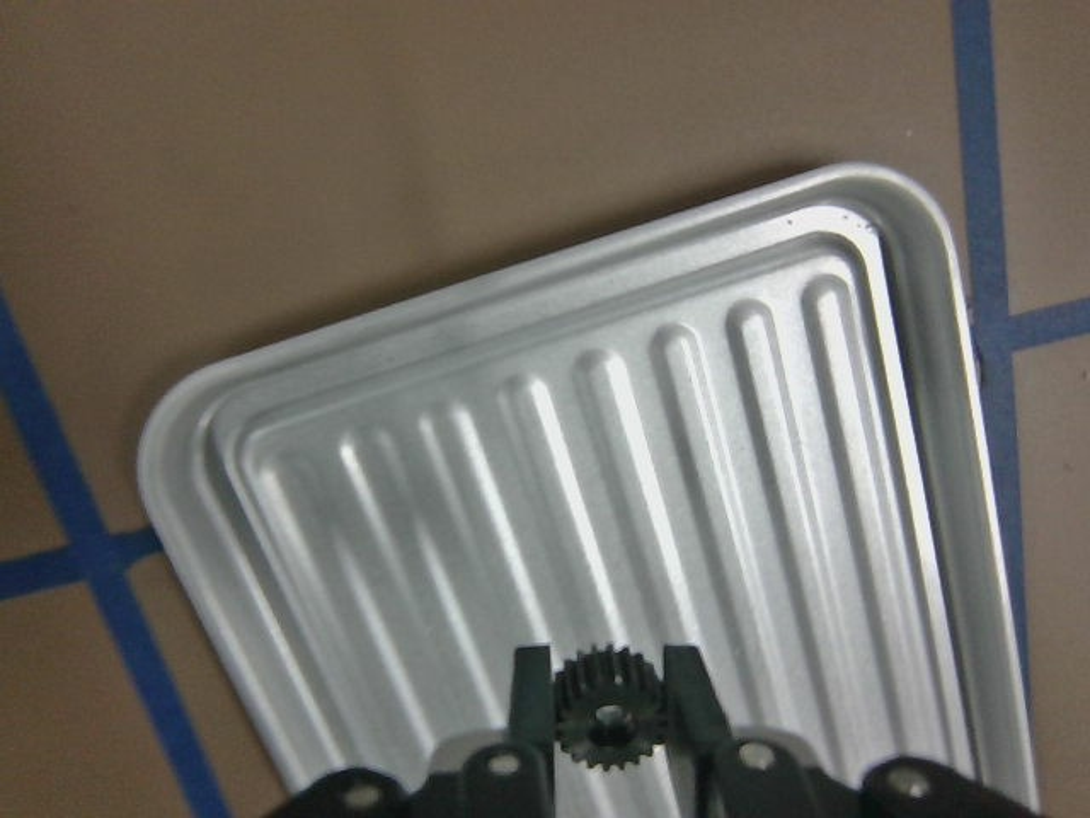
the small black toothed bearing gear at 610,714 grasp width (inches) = 0.7
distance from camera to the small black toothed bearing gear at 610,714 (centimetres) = 13.8
